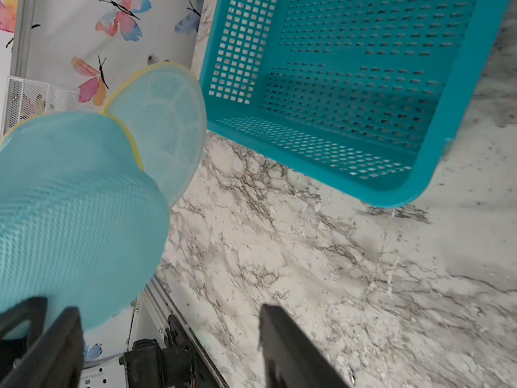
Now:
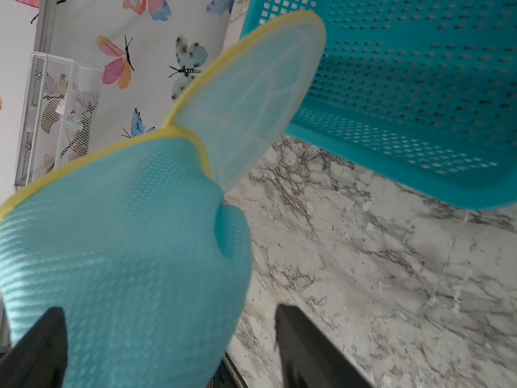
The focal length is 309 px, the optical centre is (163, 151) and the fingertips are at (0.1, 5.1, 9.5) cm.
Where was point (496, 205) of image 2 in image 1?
[401, 203]
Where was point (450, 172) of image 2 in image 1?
[371, 177]
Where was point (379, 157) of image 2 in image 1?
[317, 166]
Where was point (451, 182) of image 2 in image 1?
[368, 186]
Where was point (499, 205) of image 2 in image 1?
[403, 203]
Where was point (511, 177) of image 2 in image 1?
[409, 179]
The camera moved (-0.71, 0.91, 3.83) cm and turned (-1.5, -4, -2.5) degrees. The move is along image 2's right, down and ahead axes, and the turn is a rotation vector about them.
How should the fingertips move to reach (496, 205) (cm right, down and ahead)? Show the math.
Match in image 1: (401, 203)
Lens distortion: small
Corrected for the turn = (401, 203) rotated by (1.5, 4, 2.5) degrees = (434, 209)
Parallax in x = 434 - 496 = -62 px
Pixels from centre = 434 - 163 = 271 px
Depth = (focal length · move right - pixels from centre · move ahead) / parallax = (309 · (-0.71) - 271 · 3.83) / (-62) = (-219.39 - 1037.93) / (-62) = -1257.32 / (-62) = 20.3 cm
Right of the camera ≈ 22.0 cm
Down from the camera ≈ 3.3 cm
From the fingertips = (right, down, depth) - fingertips = (22.0, 3.3, 20.3) - (0.1, 5.1, 9.5) = (21.9, -1.8, 10.8) cm
Between the fingers? no
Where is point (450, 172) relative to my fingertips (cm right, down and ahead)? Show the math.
Match in image 1: (371, 177)
Lens distortion: small
Corrected for the turn = (371, 177) rotated by (1.5, 4, 2.5) degrees = (402, 180)
Parallax in x = 402 - 450 = -48 px
Pixels from centre = 402 - 163 = 239 px
Depth = (focal length · move right - pixels from centre · move ahead) / parallax = (309 · (-0.71) - 239 · 3.83) / (-48) = (-219.39 - 915.37) / (-48) = -1134.76 / (-48) = 23.6 cm
Right of the camera = (x - centre x) · depth / focal length = (450 - 163) · 23.6 / 309 = 21.9 cm
Down from the camera = (y - centre y) · depth / focal length = (172 - 151) · 23.6 / 309 = 1.6 cm
From the fingertips = (right, down, depth) - fingertips = (21.9, 1.6, 23.6) - (0.1, 5.1, 9.5) = (21.8, -3.5, 14.1) cm
Between the fingers? no
